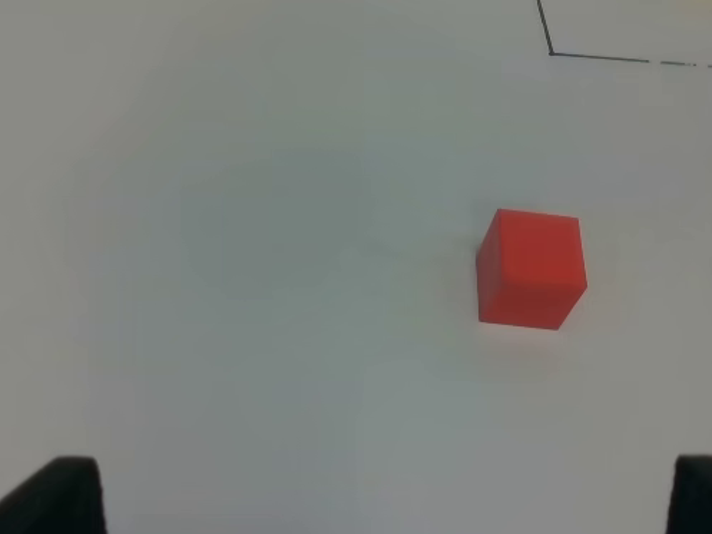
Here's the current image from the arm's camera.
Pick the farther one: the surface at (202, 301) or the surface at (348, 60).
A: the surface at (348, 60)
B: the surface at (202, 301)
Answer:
A
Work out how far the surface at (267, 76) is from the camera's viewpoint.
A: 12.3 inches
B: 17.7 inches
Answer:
B
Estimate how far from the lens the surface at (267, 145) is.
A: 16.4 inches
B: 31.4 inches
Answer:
A
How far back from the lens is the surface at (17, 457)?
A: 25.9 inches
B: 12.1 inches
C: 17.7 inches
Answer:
B
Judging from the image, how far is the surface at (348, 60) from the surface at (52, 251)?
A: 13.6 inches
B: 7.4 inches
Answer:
B
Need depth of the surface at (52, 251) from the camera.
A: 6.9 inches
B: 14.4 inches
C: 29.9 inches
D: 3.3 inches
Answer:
B
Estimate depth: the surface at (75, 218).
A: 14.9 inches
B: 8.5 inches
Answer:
A
